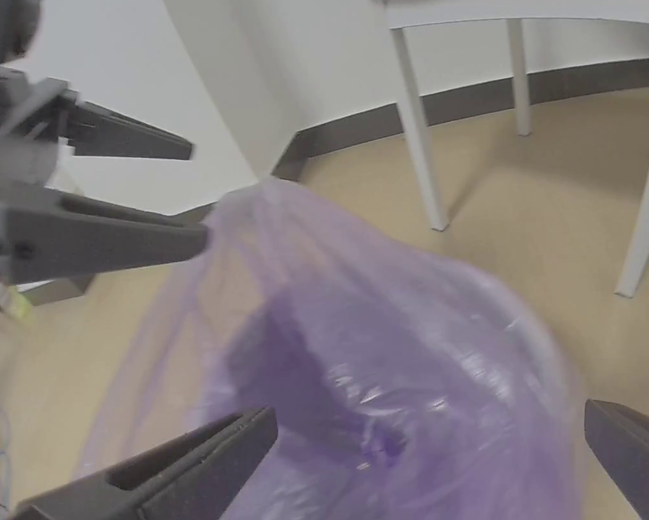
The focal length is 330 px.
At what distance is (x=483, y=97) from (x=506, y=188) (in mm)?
359

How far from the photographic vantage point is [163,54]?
603 mm

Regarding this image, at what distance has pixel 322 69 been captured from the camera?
81.3cm

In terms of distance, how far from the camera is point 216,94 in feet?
2.206

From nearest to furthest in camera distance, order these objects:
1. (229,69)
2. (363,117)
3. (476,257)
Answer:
(476,257) < (229,69) < (363,117)

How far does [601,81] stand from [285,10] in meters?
0.868

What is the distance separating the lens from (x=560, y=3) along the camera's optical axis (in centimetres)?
18.5

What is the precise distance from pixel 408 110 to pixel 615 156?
1.597 feet

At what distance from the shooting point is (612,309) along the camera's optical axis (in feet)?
1.065

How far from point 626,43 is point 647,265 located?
691 mm

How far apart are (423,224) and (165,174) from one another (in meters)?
0.642

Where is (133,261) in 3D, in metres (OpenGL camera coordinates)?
(-0.065, -0.001, -0.111)

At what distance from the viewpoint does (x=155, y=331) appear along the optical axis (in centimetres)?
75.4

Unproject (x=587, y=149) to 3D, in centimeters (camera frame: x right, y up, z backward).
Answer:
(55.2, 24.0, -53.7)

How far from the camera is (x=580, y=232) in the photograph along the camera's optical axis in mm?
425

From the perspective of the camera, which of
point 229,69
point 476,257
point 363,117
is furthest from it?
point 363,117

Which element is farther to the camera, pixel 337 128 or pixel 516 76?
pixel 337 128

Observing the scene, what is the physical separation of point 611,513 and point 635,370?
170mm

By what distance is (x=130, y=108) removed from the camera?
0.700 m

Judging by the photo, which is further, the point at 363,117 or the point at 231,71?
the point at 363,117

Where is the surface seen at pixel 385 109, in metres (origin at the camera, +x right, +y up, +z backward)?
(0.154, 0.416, -0.856)

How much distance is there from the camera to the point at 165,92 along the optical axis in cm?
66.3

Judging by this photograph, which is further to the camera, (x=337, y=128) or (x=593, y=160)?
(x=337, y=128)
